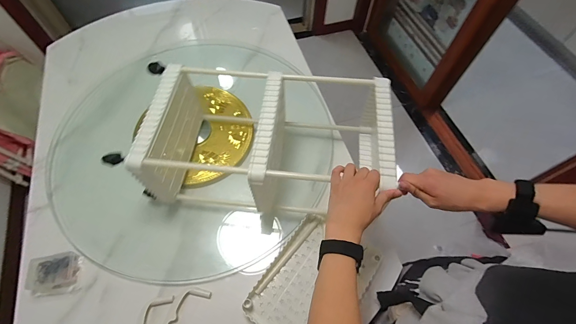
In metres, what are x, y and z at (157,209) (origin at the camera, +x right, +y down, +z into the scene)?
(-0.339, 0.124, 0.748)

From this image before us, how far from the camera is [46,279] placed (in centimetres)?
64.3

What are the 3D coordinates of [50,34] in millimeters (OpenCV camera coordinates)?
(-1376, -740, 1673)

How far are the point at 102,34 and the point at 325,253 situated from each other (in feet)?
3.79

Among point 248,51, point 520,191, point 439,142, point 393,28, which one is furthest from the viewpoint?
point 393,28

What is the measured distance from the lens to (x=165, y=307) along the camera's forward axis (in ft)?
2.05

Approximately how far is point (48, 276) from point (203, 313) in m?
0.36

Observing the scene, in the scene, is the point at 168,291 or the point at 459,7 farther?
the point at 459,7

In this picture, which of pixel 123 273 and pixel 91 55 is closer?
pixel 123 273

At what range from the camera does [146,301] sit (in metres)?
0.62

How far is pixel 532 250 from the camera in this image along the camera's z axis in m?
0.40

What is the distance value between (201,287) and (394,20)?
2.03 meters

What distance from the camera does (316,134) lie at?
86.4 centimetres

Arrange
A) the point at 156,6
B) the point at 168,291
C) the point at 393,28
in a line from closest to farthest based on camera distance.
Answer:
the point at 168,291, the point at 156,6, the point at 393,28

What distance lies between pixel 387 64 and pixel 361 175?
1816 millimetres

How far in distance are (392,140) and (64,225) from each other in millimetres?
793

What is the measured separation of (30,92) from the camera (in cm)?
159.0

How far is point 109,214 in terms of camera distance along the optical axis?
739 millimetres

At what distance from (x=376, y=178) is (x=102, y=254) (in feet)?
2.10

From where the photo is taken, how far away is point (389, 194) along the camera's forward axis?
49.6 centimetres

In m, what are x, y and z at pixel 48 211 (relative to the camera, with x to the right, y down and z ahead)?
(-0.604, 0.125, 0.729)

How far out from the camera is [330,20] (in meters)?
2.15
